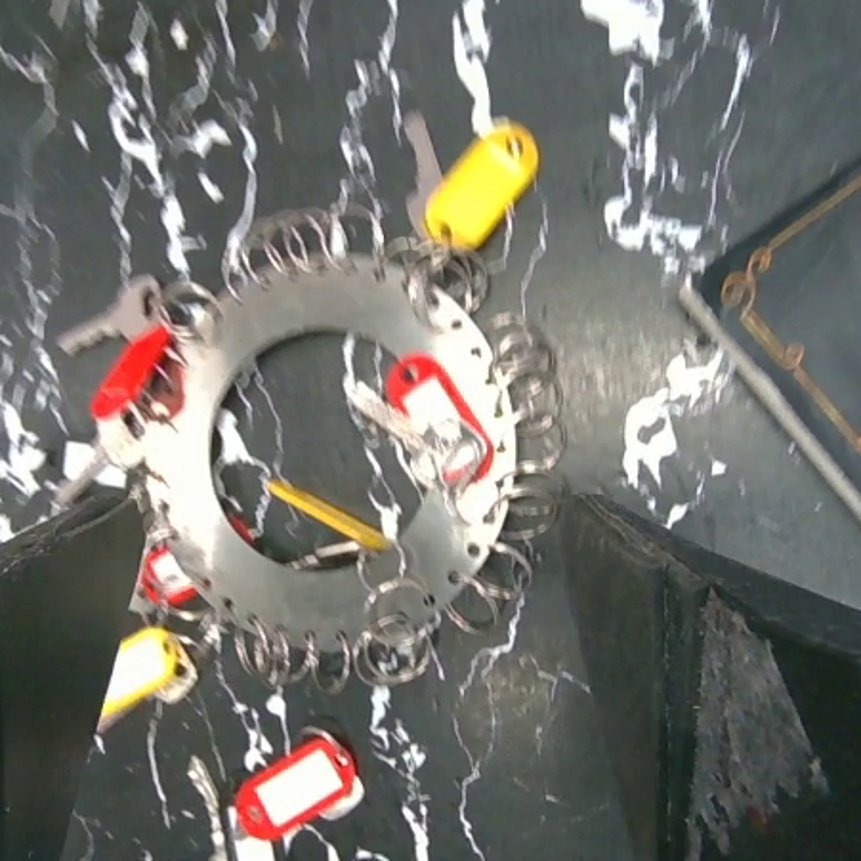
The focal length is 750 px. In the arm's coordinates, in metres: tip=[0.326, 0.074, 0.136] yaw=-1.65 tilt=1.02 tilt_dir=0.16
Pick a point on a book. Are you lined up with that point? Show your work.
Book: pixel (842, 308)
Where the gripper would land if lowered vertically: (448, 491)
Offset right in the picture ≈ 0.118 m
Offset up in the picture ≈ 0.053 m
Picture right, in the arm's axes = (cos(yaw), sin(yaw)) = (cos(-1.65), sin(-1.65)) = (-0.079, -0.997)
Picture up, in the arm's axes = (-sin(yaw), cos(yaw)) = (0.997, -0.079)
Move = offset right × picture right + offset up × picture up = 0.118 × (-0.079, -0.997) + 0.053 × (0.997, -0.079) = (0.044, -0.122) m
New position = tip + move = (0.326, 0.074) + (0.044, -0.122) = (0.370, -0.048) m
Length of the move = √(0.044² + (-0.122)²) = 0.130 m
Lined up (within 0.02 m)? 0.130 ≥ 0.02, so no
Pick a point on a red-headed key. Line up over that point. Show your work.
Red-headed key: pixel (302, 785)
Where the gripper would land if lowered vertically: (448, 491)
Offset right in the picture ≈ -0.054 m
Offset up in the picture ≈ -0.104 m
Picture right, in the arm's axes = (cos(yaw), sin(yaw)) = (cos(-1.65), sin(-1.65)) = (-0.079, -0.997)
Picture up, in the arm's axes = (-sin(yaw), cos(yaw)) = (0.997, -0.079)
Move = offset right × picture right + offset up × picture up = -0.054 × (-0.079, -0.997) + (-0.104) × (0.997, -0.079) = (-0.099, 0.062) m
New position = tip + move = (0.326, 0.074) + (-0.099, 0.062) = (0.227, 0.136) m
Length of the move = √((-0.099)² + 0.062²) = 0.117 m
Already lined up (within 0.02 m)? 0.117 ≥ 0.02, so no
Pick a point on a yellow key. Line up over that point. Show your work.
Yellow key: pixel (489, 178)
Where the gripper would land if lowered vertically: (448, 491)
Offset right in the picture ≈ 0.017 m
Offset up in the picture ≈ 0.105 m
Picture right, in the arm's axes = (cos(yaw), sin(yaw)) = (cos(-1.65), sin(-1.65)) = (-0.079, -0.997)
Picture up, in the arm's axes = (-sin(yaw), cos(yaw)) = (0.997, -0.079)
Move = offset right × picture right + offset up × picture up = 0.017 × (-0.079, -0.997) + 0.105 × (0.997, -0.079) = (0.103, -0.025) m
New position = tip + move = (0.326, 0.074) + (0.103, -0.025) = (0.429, 0.049) m
Length of the move = √(0.103² + (-0.025)²) = 0.106 m
Already lined up (within 0.02 m)? 0.106 ≥ 0.02, so no
